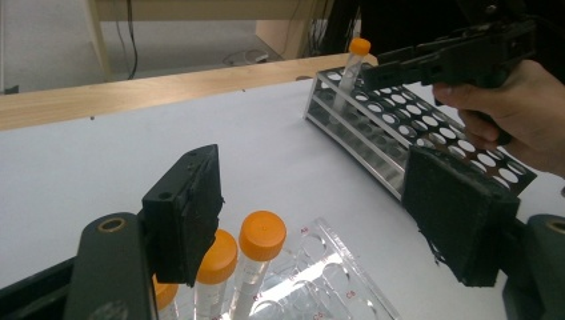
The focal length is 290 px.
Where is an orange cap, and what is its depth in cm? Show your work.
Pixel: (219, 263)
Opposite edges: (209, 283), (231, 236)
Span in pixels = √((231 − 209)² + (283 − 236)²) = 52 px
Physical span ≈ 2.0 cm
Distance from the camera = focal length × physical span ÷ span in pixels = 290 × 2.0 ÷ 52 = 11.2 cm
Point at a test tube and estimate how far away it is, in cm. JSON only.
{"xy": [264, 230], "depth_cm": 13.2}
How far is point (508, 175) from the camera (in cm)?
28.1
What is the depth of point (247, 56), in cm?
206.6
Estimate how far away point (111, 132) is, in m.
0.32
